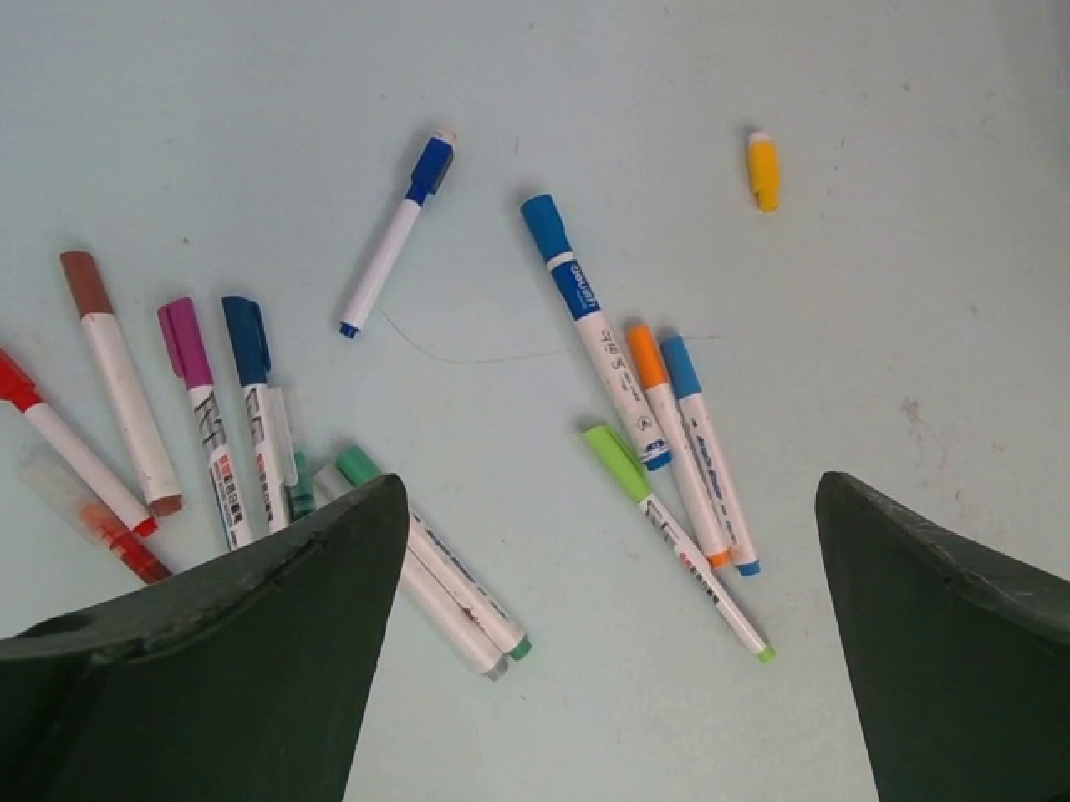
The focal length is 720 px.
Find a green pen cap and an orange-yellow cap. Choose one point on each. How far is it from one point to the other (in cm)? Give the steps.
Green pen cap: pixel (606, 446), depth ≈ 34.2 cm
Orange-yellow cap: pixel (641, 338), depth ≈ 35.1 cm
Gap across the image ≈ 5.5 cm
Depth gap = 35.1 − 34.2 = 0.9 cm
Total distance = √(gap across the image² + depth gap²) = √(5.5² + 0.9²) = 5.6 cm
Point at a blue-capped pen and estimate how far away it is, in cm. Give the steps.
Location: (428, 171)
Edges: (346, 336), (449, 131)
Size in pixels = √((449 − 346)² + (336 − 131)²) = 229 px
Physical size ≈ 11.1 cm
Distance from the camera = focal length × physical size / size in pixels = 720 × 11.1 / 229 = 34.9 cm
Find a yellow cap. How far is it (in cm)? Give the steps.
Location: (763, 167)
Edges: (760, 132), (767, 210)
Size in pixels = √((767 − 760)² + (210 − 132)²) = 78 px
Physical size ≈ 4.1 cm
Distance from the camera = focal length × physical size / size in pixels = 720 × 4.1 / 78 = 37.8 cm
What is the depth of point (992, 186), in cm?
41.3
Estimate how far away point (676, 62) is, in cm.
38.5
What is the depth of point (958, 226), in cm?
40.5
